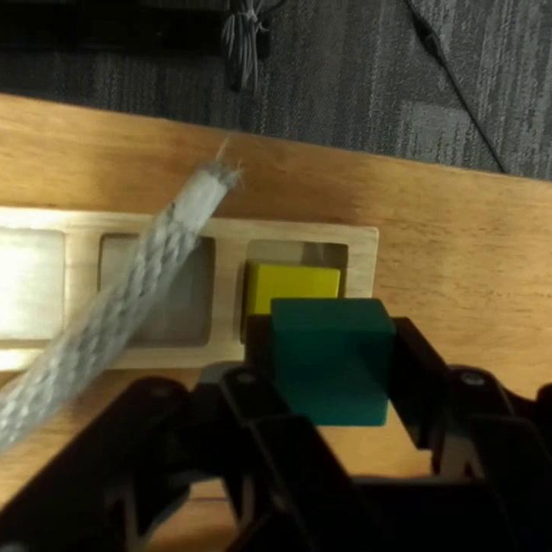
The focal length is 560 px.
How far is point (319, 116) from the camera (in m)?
1.130
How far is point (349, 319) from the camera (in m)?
0.157
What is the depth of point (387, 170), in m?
0.219
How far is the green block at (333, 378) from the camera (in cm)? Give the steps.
Real size ≈ 3.6 cm
Edge pixels: (333, 299), (333, 425)
Size in the image = 425 - 299 = 126 px
Depth = focal length · real size / size in the image = 560 · 3.6 / 126 = 16.0 cm
